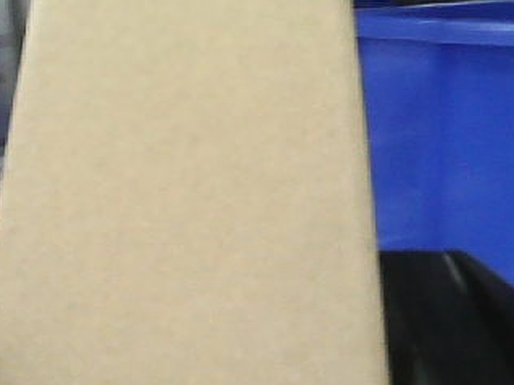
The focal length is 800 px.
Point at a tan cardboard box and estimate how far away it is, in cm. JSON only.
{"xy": [187, 134], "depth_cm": 9.2}
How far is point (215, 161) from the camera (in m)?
0.09
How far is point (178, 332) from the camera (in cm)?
8.5
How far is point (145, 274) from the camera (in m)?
0.09
